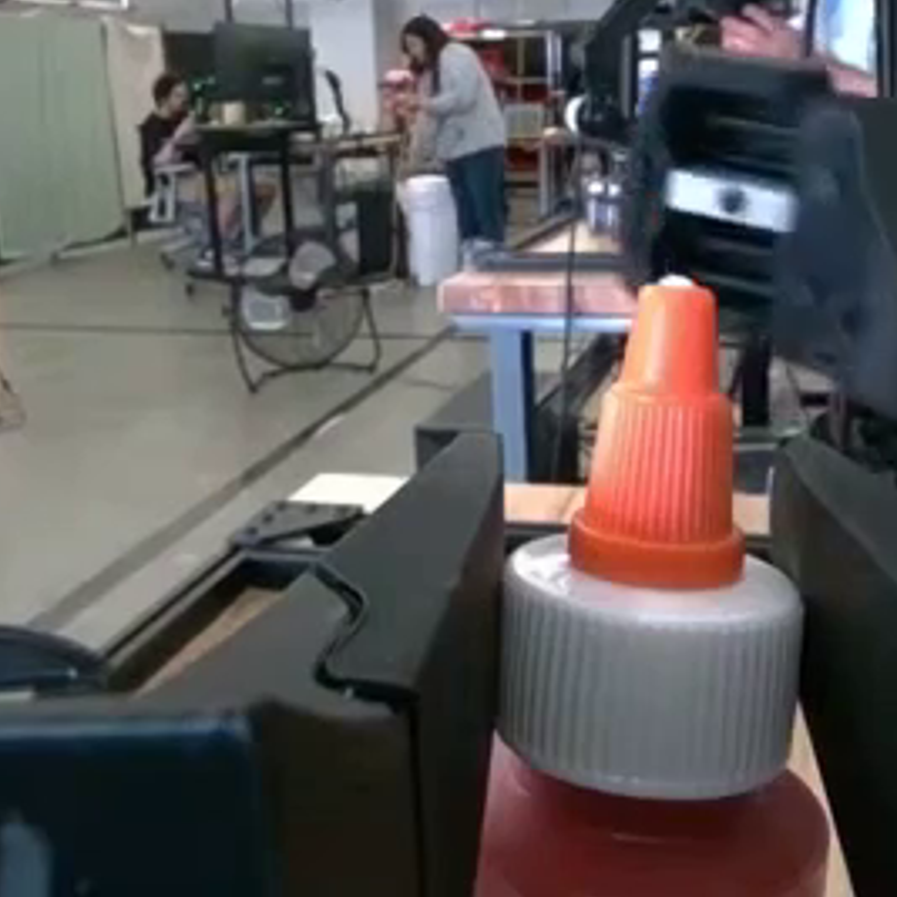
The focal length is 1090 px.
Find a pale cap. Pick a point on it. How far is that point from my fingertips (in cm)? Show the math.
Where the fingertips would meet: at (665, 498), depth ≈ 11.0 cm
Pale cap: at (650, 663), depth ≈ 8.3 cm
Ahead = object depth - fingertip depth = 8.3 - 11.0 = -2.7 cm
Right of the fingertips ≈ -0.4 cm
Down from the fingertips ≈ 0.8 cm
Straight-line distance = sqrt(ahead^2 + right^2 + down^2) = sqrt((-2.7)^2 + (-0.4)^2 + 0.8^2) = 2.8 cm
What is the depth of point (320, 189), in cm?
536.1
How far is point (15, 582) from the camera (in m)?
2.688
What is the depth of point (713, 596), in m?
0.088
